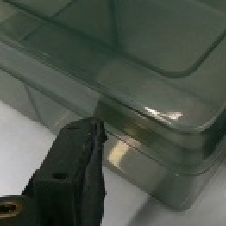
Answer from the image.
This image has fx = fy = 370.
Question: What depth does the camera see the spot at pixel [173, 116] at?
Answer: 8.4 centimetres

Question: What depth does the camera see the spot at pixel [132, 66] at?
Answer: 9.5 centimetres

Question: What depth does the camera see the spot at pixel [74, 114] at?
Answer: 10.8 centimetres

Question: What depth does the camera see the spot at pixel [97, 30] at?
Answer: 10.5 centimetres

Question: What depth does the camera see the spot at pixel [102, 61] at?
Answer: 9.7 centimetres

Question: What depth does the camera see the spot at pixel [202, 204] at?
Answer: 12.1 centimetres

